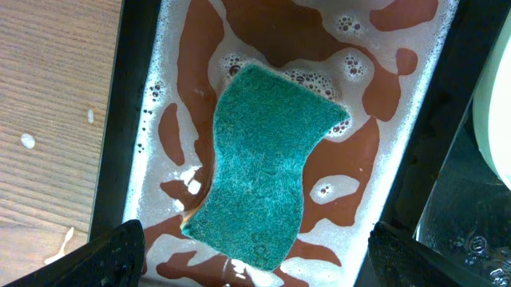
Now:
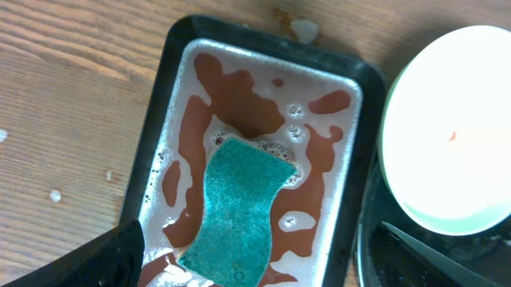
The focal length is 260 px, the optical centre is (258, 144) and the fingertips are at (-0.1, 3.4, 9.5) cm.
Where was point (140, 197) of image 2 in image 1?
[130, 146]
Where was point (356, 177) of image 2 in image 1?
[433, 125]
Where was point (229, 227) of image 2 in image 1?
[249, 190]
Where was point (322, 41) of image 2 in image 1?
out of view
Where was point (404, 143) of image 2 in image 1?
out of view
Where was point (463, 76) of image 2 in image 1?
out of view
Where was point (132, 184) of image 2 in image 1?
[114, 131]
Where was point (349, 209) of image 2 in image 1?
[416, 168]
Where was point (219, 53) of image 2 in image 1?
out of view
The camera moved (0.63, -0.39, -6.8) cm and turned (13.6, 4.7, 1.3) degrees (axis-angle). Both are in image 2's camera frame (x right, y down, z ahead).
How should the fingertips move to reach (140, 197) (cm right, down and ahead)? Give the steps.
In image 1: (130, 146)
Lens distortion: small
With the camera's turn undone = (130, 146) rotated by (-13.6, -4.7, -1.3) degrees = (98, 214)
Disparity in x = 98 - 140 = -42 px
Pixels from centre = 98 - 258 = -160 px
Depth = (focal length × move right - pixels from centre × move ahead) / disparity = (260 × 0.63 - (-160) × (-6.8)) / (-42) = (163.8 - 1088) / (-42) = -924.2 / (-42) = 22.0 cm
Right of the camera = (x - centre x) × depth / focal length = (140 - 258) × 22.0 / 260 = -10.0 cm
Down from the camera = (y - centre y) × depth / focal length = (197 - 144) × 22.0 / 260 = 4.5 cm
Offset = (right, down, depth) - fingertips = (-10.0, 4.5, 22.0) - (-0.1, 3.4, 9.5) = (-9.9, 1.1, 12.5) cm
Would closing now pinch that exact spot? no
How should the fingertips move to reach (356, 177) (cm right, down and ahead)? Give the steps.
In image 1: (433, 125)
Lens distortion: small
With the camera's turn undone = (433, 125) rotated by (-13.6, -4.7, -1.3) degrees = (405, 183)
Disparity in x = 405 - 356 = 49 px
Pixels from centre = 405 - 258 = 147 px
Depth = (focal length × move right - pixels from centre × move ahead) / disparity = (260 × 0.63 - 147 × (-6.8)) / 49 = (163.8 - (-999.6)) / 49 = 1163.4 / 49 = 23.7 cm
Right of the camera = (x - centre x) × depth / focal length = (356 - 258) × 23.7 / 260 = 8.9 cm
Down from the camera = (y - centre y) × depth / focal length = (177 - 144) × 23.7 / 260 = 3.0 cm
Offset = (right, down, depth) - fingertips = (8.9, 3.0, 23.7) - (-0.1, 3.4, 9.5) = (9.0, -0.4, 14.2) cm
Would closing now pinch that exact spot? no
